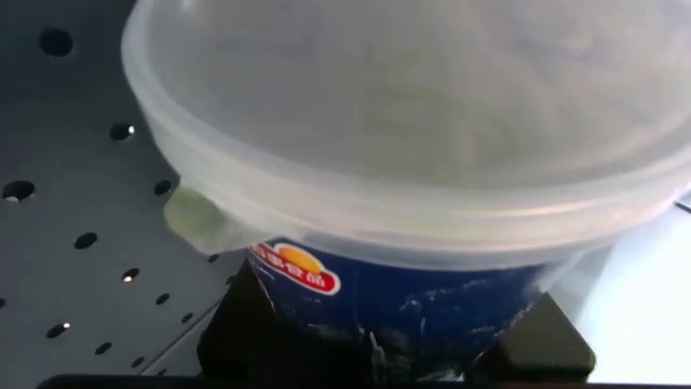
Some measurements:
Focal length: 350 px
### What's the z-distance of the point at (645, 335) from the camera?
22.9 cm

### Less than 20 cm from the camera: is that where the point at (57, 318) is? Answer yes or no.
yes

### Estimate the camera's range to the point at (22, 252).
8.7 cm

